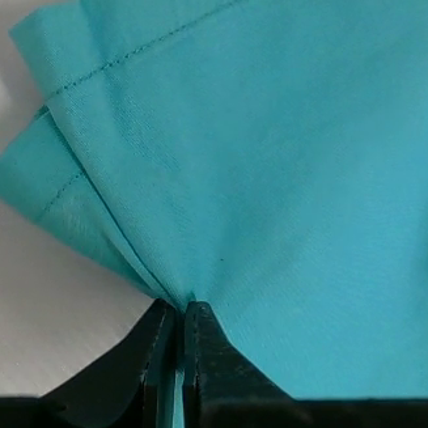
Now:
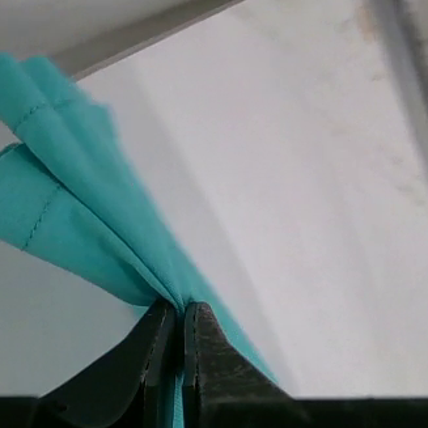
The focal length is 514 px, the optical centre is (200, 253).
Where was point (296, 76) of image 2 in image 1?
out of view
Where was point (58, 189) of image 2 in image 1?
moved
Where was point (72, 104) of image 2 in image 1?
moved
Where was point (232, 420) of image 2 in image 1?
on the gripper
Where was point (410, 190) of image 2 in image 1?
out of view
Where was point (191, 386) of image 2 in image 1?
on the gripper
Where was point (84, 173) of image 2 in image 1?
moved
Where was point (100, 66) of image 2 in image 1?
out of view
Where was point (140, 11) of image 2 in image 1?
out of view
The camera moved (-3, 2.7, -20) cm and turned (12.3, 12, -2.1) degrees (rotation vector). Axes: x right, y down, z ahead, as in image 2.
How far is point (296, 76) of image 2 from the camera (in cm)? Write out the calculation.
Match in image 1: out of view, so can't triangulate
Depth ≈ 38.8 cm
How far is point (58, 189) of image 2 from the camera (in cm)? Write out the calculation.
Match in image 1: it moved, so can't triangulate
Depth ≈ 13.3 cm
